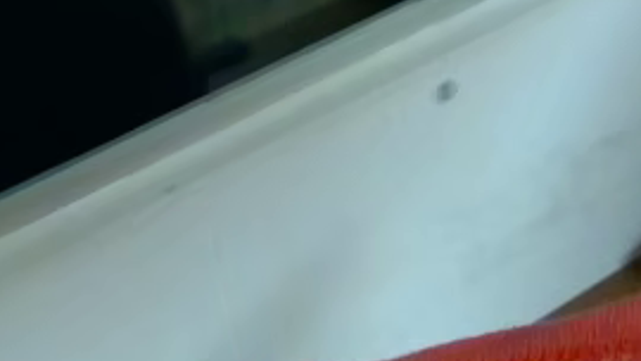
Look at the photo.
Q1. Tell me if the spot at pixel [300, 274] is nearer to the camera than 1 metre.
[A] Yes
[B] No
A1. [A]

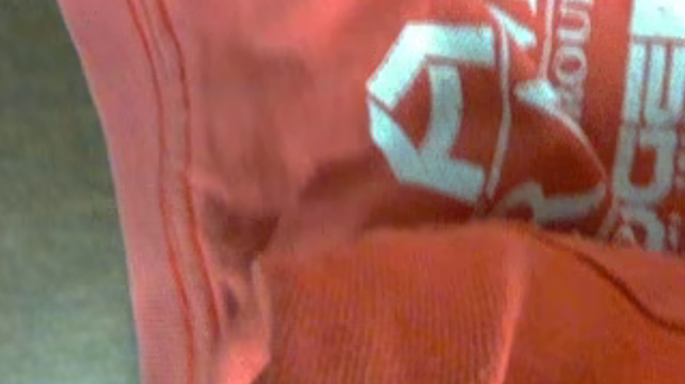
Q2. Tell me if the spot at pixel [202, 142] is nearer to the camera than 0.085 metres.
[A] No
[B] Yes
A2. [A]

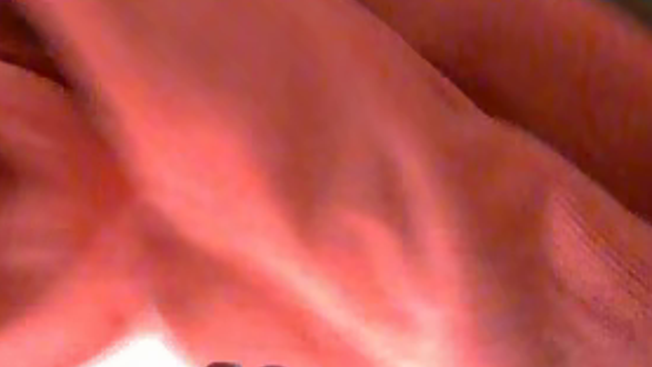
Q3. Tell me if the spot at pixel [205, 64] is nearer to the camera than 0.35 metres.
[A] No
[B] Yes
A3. [B]

